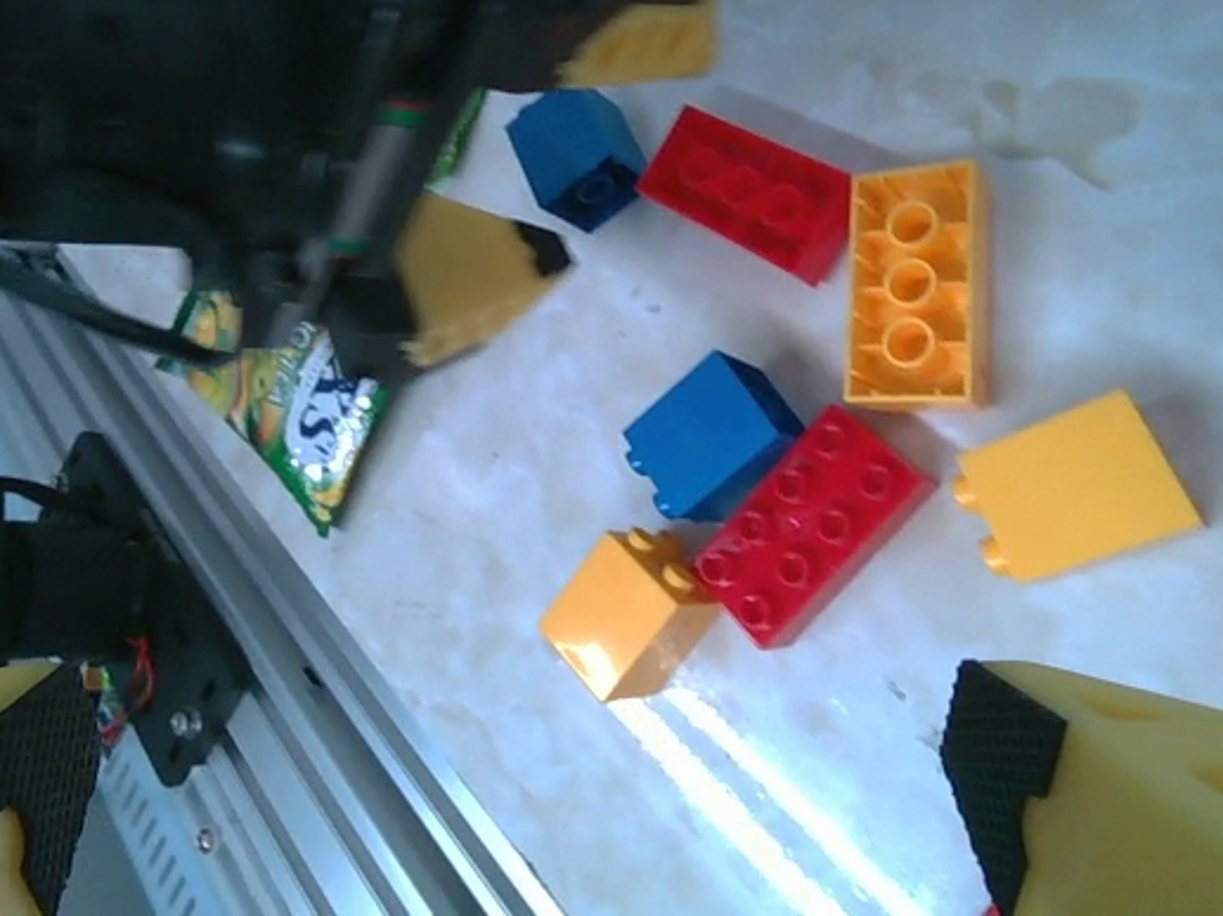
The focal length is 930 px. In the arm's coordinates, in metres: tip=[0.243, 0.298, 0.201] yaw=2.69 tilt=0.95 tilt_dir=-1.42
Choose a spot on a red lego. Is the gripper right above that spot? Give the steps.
Red lego: pixel (840, 491)
Where the gripper would land: (978, 660)
Offset right in the picture ≈ -0.025 m
Offset up in the picture ≈ 0.044 m
Picture right, in the arm's axes = (cos(yaw), sin(yaw)) = (cos(2.69), sin(2.69)) = (-0.900, 0.436)
Picture up, in the arm's axes = (-sin(yaw), cos(yaw)) = (-0.436, -0.900)
Move = offset right · picture right + offset up · picture up = -0.025 · (-0.900, 0.436) + 0.044 · (-0.436, -0.900) = (0.003, -0.050) m
Goal = tip + move = (0.243, 0.298) + (0.003, -0.050) = (0.246, 0.248) m
Length of the move = √(0.003² + (-0.050)²) = 0.050 m
Lined up (within 0.02 m)? 0.050 ≥ 0.02, so no
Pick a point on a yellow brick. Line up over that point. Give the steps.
Yellow brick: pixel (1072, 491)
Where the gripper would land: (978, 660)
Offset right in the picture ≈ 0.031 m
Offset up in the picture ≈ 0.036 m
Picture right, in the arm's axes = (cos(yaw), sin(yaw)) = (cos(2.69), sin(2.69)) = (-0.900, 0.436)
Picture up, in the arm's axes = (-sin(yaw), cos(yaw)) = (-0.436, -0.900)
Move = offset right · picture right + offset up · picture up = 0.031 · (-0.900, 0.436) + 0.036 · (-0.436, -0.900) = (-0.044, -0.019) m
Goal = tip + move = (0.243, 0.298) + (-0.044, -0.019) = (0.199, 0.279) m
Length of the move = √((-0.044)² + (-0.019)²) = 0.048 m
Lined up before moving (within 0.02 m)? 0.048 ≥ 0.02, so no
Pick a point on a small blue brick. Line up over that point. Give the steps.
Small blue brick: pixel (720, 429)
Where the gripper would land: (978, 660)
Offset right in the picture ≈ -0.051 m
Offset up in the picture ≈ 0.062 m
Picture right, in the arm's axes = (cos(yaw), sin(yaw)) = (cos(2.69), sin(2.69)) = (-0.900, 0.436)
Picture up, in the arm's axes = (-sin(yaw), cos(yaw)) = (-0.436, -0.900)
Move = offset right · picture right + offset up · picture up = -0.051 · (-0.900, 0.436) + 0.062 · (-0.436, -0.900) = (0.019, -0.078) m
Goal = tip + move = (0.243, 0.298) + (0.019, -0.078) = (0.262, 0.220) m
Length of the move = √(0.019² + (-0.078)²) = 0.080 m
Lined up before moving (within 0.02 m)? 0.080 ≥ 0.02, so no
